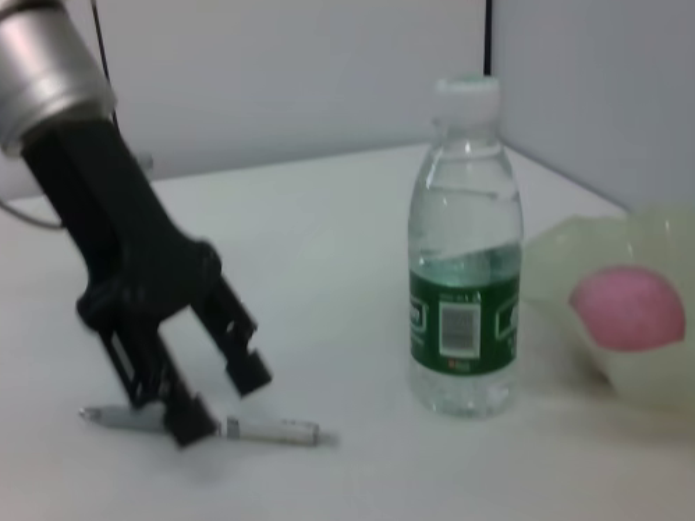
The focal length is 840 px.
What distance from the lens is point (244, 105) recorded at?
35.51 inches

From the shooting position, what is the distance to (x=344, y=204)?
31.48 inches

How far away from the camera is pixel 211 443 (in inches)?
18.04

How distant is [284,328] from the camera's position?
57.9cm

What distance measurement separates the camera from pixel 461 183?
16.49 inches

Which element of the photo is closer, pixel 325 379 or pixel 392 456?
pixel 392 456

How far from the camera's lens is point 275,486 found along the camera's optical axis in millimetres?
423

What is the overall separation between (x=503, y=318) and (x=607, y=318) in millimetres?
71

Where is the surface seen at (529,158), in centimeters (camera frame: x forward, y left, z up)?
(90.7, -19.4, 10.9)

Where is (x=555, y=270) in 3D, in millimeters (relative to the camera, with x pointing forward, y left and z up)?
(553, -135, -7)

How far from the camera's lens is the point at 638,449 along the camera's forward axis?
442mm

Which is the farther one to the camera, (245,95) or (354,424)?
(245,95)

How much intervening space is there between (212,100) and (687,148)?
47.2cm

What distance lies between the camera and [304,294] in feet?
2.06

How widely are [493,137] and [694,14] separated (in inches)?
11.75

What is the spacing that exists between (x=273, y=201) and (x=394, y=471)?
0.43 metres

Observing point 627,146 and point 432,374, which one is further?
point 627,146

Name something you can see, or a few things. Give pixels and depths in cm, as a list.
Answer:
- pen (273, 431): 45.5 cm
